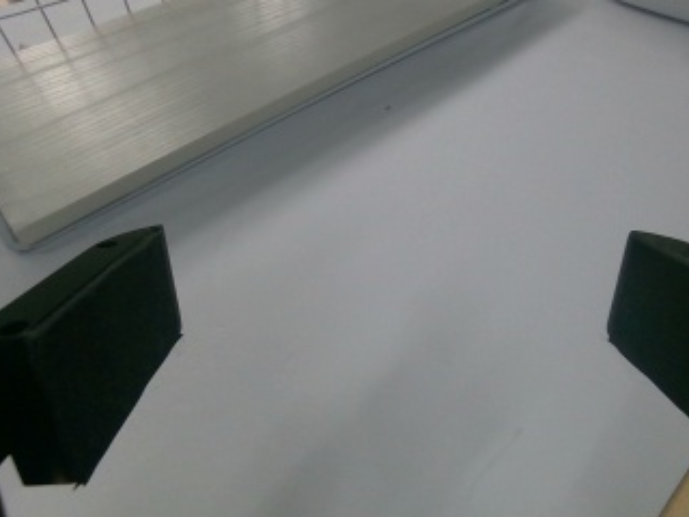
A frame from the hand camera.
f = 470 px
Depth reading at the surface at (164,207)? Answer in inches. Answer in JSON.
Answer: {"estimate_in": 8.9}
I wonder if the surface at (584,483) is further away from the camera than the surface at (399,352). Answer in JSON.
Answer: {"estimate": false}
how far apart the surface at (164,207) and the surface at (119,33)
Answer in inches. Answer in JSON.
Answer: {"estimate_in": 6.1}
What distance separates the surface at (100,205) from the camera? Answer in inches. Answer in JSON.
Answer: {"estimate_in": 8.6}
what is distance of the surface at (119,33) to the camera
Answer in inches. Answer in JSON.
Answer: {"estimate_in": 12.0}
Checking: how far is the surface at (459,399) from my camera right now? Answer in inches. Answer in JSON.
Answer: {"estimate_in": 6.5}
